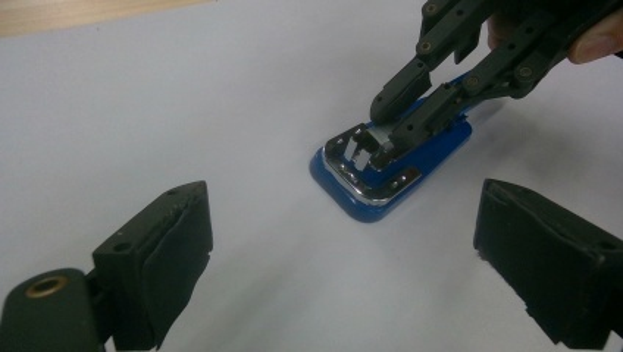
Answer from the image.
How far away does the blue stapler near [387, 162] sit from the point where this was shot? 18.5 cm
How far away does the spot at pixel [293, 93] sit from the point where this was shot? 25.0 cm
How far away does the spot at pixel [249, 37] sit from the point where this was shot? 28.5 cm
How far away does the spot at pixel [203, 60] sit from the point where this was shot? 25.3 cm
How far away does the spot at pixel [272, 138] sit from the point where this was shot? 21.7 cm
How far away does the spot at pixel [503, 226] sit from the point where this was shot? 7.9 cm
